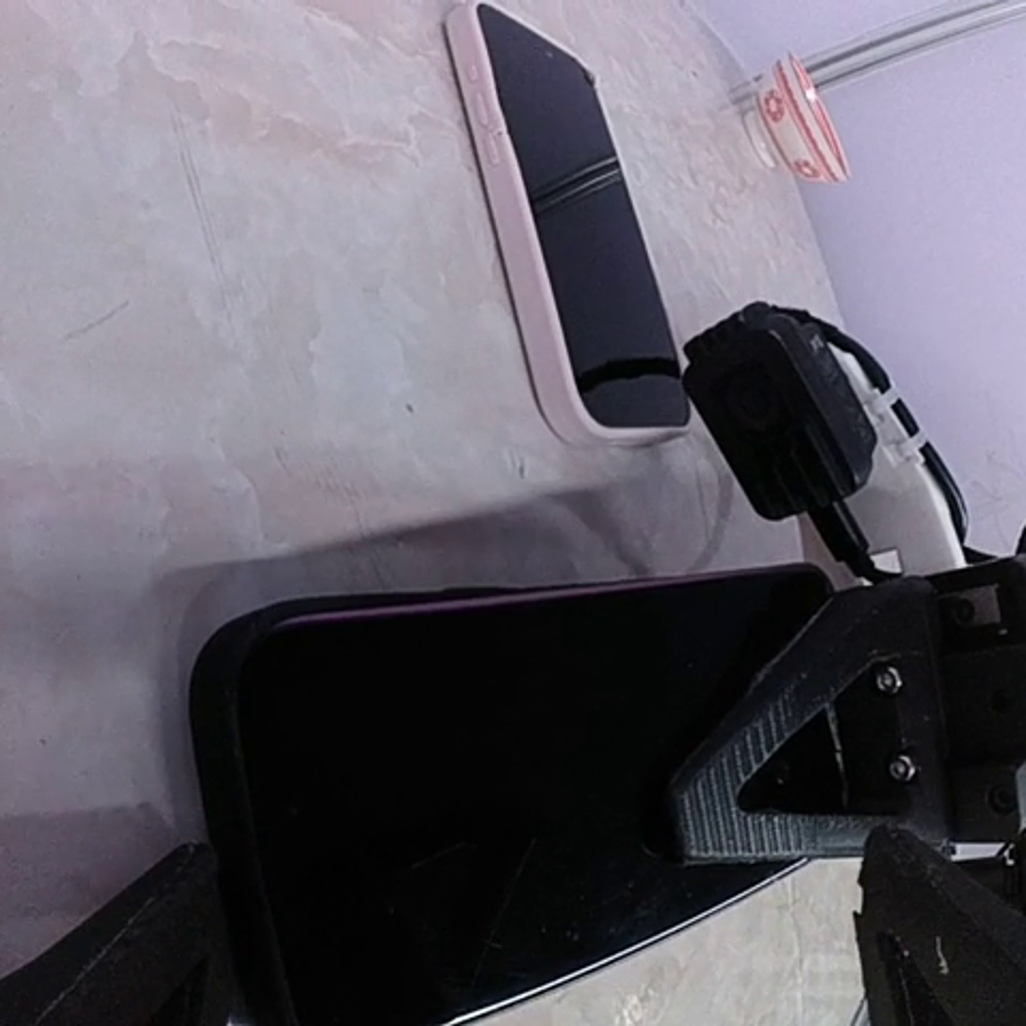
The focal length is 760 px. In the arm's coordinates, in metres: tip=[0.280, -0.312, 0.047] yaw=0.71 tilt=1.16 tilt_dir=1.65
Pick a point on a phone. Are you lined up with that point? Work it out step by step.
Phone: pixel (576, 255)
Where the gripper would land if lowered straight down: (435, 879)
Error right in the image ≈ 0.056 m
Error up in the image ≈ 0.157 m
Image right, in the arm's axes = (cos(yaw), sin(yaw)) = (cos(0.71), sin(0.71)) = (0.758, 0.652)
Image up, in the arm's axes = (-sin(yaw), cos(yaw)) = (-0.652, 0.758)
Move = error right * image right + error up * image up = 0.056 * (0.758, 0.652) + 0.157 * (-0.652, 0.758) = (-0.060, 0.156) m
New position = tip + move = (0.280, -0.312) + (-0.060, 0.156) = (0.220, -0.156) m
Length of the move = sqrt((-0.060)^2 + 0.156^2) = 0.167 m
Lined up (within 0.02 m)? 0.167 >= 0.02, so no
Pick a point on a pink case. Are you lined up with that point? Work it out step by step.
Pink case: pixel (533, 293)
Where the gripper would land if lowered straight down: (435, 879)
Error right in the image ≈ 0.042 m
Error up in the image ≈ 0.138 m
Image right, in the arm's axes = (cos(yaw), sin(yaw)) = (cos(0.71), sin(0.71)) = (0.758, 0.652)
Image up, in the arm's axes = (-sin(yaw), cos(yaw)) = (-0.652, 0.758)
Move = error right * image right + error up * image up = 0.042 * (0.758, 0.652) + 0.138 * (-0.652, 0.758) = (-0.058, 0.132) m
New position = tip + move = (0.280, -0.312) + (-0.058, 0.132) = (0.222, -0.180) m
Length of the move = sqrt((-0.058)^2 + 0.132^2) = 0.144 m
Lined up (within 0.02 m)? 0.144 >= 0.02, so no
